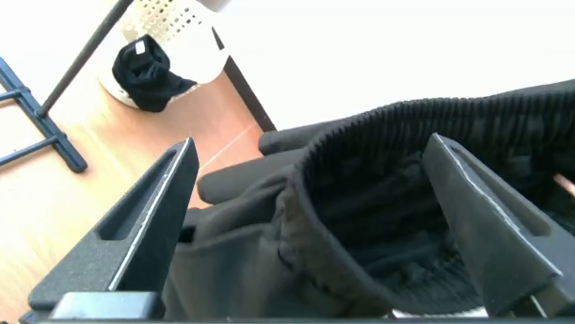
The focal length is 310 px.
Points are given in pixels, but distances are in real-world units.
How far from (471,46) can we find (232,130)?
109.0 centimetres

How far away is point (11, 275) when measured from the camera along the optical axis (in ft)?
2.55

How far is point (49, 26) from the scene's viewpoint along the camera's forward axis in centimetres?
104.2

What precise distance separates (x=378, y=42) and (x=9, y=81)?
1267 millimetres

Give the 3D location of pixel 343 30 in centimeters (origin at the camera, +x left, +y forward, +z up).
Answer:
(-23.7, 127.6, 55.5)

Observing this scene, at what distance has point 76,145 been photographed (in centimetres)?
98.9

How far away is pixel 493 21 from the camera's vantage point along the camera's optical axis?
1.03m

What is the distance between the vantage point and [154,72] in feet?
2.98

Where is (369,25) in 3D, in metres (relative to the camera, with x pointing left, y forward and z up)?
(-0.332, 1.227, 0.554)

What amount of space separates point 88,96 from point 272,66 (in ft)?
2.63

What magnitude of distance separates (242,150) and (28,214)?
2.920ft

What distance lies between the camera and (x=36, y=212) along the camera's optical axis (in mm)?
854

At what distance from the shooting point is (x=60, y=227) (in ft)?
2.90

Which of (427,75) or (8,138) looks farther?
(427,75)

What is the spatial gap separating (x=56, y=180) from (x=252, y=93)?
97.6cm

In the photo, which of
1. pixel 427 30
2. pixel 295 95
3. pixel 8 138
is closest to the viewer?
pixel 8 138

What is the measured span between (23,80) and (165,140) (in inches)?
18.57

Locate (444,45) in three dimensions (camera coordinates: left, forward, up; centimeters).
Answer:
(-59.5, 113.8, 44.1)

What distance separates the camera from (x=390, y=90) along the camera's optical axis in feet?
4.32

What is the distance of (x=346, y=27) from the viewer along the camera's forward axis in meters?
1.27

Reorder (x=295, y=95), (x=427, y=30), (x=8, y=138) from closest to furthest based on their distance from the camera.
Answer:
(x=8, y=138)
(x=427, y=30)
(x=295, y=95)

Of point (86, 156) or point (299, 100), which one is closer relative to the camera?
point (86, 156)

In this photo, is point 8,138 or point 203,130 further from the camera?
point 203,130
